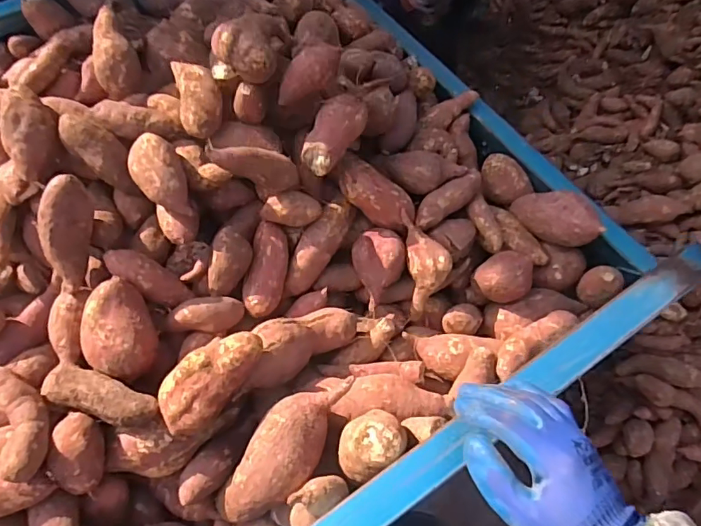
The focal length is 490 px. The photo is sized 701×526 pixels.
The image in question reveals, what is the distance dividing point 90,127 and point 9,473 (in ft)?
1.366

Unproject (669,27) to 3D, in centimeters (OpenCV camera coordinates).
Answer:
(97.5, -71.9, 149.0)

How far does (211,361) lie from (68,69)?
0.515 meters

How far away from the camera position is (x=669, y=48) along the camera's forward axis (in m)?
1.476

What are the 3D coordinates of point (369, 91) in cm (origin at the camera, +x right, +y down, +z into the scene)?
(2.8, -25.5, 72.5)

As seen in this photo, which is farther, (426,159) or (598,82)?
(598,82)

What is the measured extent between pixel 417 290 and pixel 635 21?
5.076 ft

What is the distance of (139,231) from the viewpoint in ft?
2.216

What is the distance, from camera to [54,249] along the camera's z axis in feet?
1.941

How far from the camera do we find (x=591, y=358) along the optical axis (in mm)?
497

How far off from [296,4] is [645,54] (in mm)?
1300

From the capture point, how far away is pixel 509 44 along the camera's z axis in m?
2.026

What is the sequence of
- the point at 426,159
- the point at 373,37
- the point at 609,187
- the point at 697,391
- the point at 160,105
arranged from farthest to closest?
1. the point at 609,187
2. the point at 697,391
3. the point at 373,37
4. the point at 426,159
5. the point at 160,105

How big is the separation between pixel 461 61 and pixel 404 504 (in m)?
1.675

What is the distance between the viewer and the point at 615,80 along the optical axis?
1.611m

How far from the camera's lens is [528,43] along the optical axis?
77.94 inches

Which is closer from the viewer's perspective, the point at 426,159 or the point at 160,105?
the point at 160,105

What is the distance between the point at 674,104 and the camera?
1328 mm

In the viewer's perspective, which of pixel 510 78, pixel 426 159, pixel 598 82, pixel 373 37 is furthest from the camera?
pixel 510 78

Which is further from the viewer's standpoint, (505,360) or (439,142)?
(439,142)

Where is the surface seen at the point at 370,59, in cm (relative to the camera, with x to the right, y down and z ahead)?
(3.1, -32.4, 77.7)

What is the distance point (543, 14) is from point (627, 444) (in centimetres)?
164.8

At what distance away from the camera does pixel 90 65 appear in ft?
2.297
